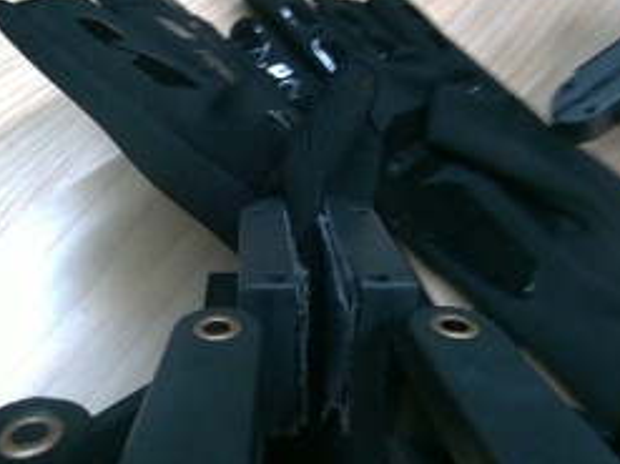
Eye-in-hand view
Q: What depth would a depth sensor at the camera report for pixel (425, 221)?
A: Somewhere near 19.6 centimetres.
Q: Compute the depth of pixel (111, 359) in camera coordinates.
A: 14.9 centimetres or so.
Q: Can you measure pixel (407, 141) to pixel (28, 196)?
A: About 13.5 centimetres.
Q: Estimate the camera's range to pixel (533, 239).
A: It's about 19.9 centimetres away.
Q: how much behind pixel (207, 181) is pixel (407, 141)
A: 9.0 centimetres.
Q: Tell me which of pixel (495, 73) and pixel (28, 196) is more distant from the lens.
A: That would be pixel (495, 73).
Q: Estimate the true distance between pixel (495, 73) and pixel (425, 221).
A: Somewhere around 9.9 centimetres.
